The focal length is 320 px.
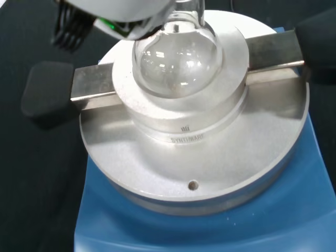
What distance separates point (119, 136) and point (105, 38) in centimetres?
20.0

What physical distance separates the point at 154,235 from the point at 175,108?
0.080 m

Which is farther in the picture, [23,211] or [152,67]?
[23,211]

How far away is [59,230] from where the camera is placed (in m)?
0.266

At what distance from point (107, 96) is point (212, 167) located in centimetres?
8.0

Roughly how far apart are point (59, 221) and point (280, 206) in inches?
7.08

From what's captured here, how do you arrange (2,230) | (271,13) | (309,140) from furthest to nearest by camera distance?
(271,13) > (2,230) > (309,140)

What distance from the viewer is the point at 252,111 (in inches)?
7.50

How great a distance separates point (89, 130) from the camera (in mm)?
214

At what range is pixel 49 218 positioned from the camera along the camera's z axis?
273 mm

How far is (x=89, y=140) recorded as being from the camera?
21.0cm

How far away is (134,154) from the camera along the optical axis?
197 millimetres

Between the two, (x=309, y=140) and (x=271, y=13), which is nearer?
(x=309, y=140)

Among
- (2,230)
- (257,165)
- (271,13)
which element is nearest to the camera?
(257,165)

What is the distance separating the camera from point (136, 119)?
7.63 inches

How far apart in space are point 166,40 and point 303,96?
85 mm

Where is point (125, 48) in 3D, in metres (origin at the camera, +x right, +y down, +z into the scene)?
(-0.029, -0.051, 0.210)

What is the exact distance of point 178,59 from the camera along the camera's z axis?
0.175 m

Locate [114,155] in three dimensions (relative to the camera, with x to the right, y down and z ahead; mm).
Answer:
(-35, 18, 200)

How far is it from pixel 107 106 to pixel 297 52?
124 mm

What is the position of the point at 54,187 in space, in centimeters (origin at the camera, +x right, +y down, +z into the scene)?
(-10.2, 5.4, 28.7)

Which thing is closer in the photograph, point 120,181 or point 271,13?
point 120,181

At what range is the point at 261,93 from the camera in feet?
0.639
